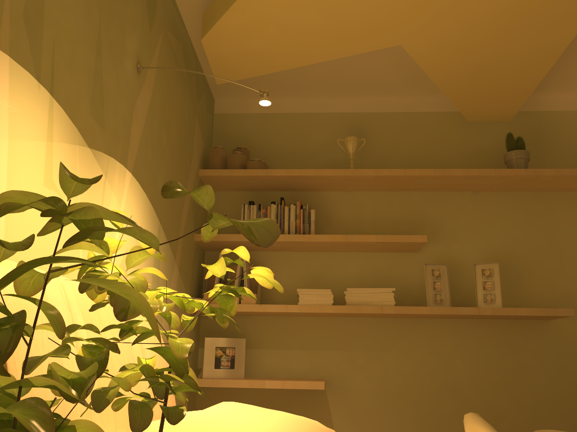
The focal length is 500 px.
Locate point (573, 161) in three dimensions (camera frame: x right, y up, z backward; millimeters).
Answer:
(1832, 353, -3208)

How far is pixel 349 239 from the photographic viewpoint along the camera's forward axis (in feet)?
9.31

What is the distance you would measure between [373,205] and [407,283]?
21.0 inches

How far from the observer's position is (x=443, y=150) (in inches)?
129

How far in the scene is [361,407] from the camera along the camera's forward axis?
113 inches

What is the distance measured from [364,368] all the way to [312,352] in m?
0.32

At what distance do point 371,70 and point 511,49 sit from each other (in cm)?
86

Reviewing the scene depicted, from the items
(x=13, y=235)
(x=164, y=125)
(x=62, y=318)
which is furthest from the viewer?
(x=164, y=125)

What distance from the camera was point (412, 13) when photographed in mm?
2174

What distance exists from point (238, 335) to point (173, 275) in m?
0.75

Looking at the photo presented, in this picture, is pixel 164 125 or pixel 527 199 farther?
pixel 527 199

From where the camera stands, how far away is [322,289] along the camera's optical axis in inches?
109

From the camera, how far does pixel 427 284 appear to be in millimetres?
2891

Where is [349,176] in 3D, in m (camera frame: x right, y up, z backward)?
(0.36, 0.23, -2.97)

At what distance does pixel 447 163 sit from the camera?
325cm

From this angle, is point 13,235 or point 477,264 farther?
point 477,264

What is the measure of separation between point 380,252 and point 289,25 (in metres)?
1.50

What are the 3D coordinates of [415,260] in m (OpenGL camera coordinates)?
(0.79, -0.27, -3.09)

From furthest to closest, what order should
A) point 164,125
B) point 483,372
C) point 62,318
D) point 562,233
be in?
point 562,233
point 483,372
point 164,125
point 62,318

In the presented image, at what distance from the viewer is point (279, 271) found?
3115 mm

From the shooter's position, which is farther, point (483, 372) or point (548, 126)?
point (548, 126)

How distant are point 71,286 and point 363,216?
216 centimetres

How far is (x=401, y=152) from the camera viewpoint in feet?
10.8
